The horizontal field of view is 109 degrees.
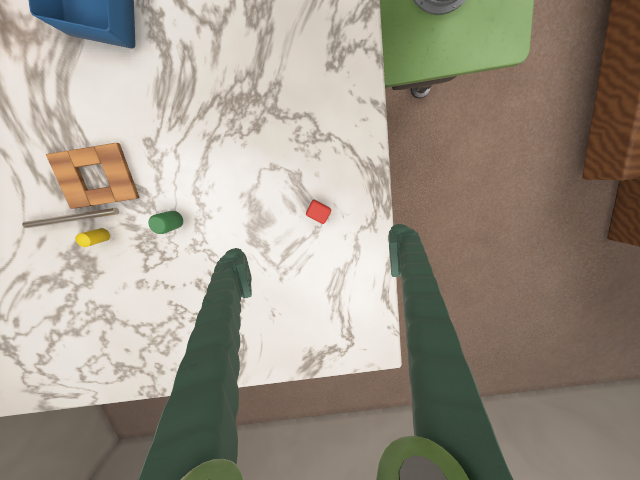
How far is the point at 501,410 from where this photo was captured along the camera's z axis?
5.283ft

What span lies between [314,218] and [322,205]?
0.034m

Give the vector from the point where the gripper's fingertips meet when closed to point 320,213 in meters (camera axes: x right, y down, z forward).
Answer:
(0.003, -0.075, 0.275)

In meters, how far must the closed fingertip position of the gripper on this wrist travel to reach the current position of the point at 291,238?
0.330

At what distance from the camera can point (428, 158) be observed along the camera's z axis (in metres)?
1.243

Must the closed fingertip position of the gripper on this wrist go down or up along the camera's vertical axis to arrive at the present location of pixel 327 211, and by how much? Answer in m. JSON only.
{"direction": "up", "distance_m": 0.079}

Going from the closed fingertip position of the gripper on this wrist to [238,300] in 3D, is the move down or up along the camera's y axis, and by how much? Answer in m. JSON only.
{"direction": "down", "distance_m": 0.030}

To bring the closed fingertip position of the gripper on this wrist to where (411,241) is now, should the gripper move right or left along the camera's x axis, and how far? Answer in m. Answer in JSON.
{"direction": "right", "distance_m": 0.078}

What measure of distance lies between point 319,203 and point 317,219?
0.036 m

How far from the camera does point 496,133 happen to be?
3.971 ft

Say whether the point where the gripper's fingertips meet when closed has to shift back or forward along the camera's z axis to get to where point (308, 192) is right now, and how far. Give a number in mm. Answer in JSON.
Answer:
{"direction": "forward", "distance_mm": 292}

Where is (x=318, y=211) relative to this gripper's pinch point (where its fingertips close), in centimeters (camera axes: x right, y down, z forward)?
(-0.2, -7.9, 27.4)

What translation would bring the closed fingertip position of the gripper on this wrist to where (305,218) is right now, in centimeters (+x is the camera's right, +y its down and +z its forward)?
(-3.3, -6.7, 30.8)

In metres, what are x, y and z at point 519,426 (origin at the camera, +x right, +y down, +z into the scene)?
(1.321, 1.235, 1.504)

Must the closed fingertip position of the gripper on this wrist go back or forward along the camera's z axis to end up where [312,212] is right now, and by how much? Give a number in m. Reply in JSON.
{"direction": "forward", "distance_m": 0.274}

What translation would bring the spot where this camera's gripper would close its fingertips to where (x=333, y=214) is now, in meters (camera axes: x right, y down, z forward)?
(0.034, -0.076, 0.306)

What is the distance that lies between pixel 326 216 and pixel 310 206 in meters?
0.042

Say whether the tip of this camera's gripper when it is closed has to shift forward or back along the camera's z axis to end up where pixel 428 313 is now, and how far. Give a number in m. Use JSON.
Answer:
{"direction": "back", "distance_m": 0.134}

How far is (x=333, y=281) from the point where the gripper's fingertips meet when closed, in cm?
36.8

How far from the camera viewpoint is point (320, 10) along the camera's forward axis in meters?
0.431
